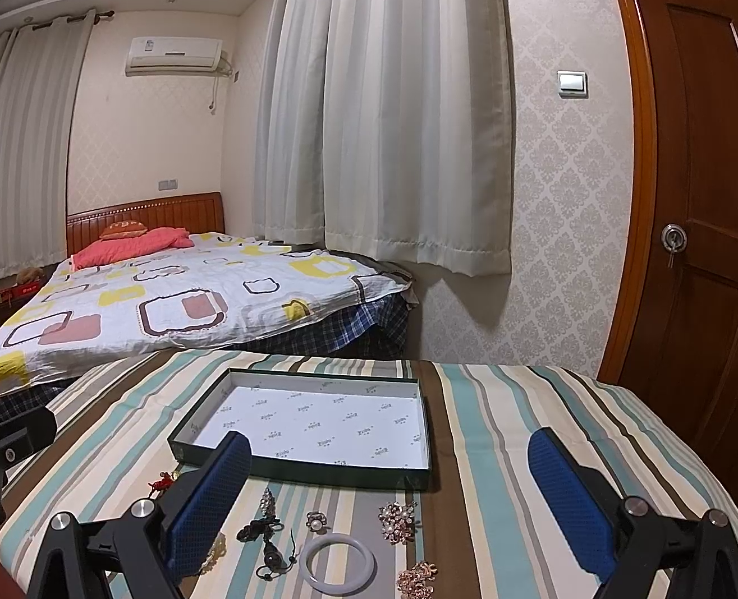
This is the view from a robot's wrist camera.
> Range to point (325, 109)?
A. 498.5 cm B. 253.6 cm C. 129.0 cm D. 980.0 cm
C.
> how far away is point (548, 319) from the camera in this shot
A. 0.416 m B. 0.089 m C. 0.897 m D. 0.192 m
C.
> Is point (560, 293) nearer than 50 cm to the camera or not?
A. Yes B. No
B.
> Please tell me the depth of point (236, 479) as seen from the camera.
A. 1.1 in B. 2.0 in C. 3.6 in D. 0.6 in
C.
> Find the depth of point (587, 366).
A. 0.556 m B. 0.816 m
B.
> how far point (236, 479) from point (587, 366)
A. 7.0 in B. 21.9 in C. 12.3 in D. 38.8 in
D.
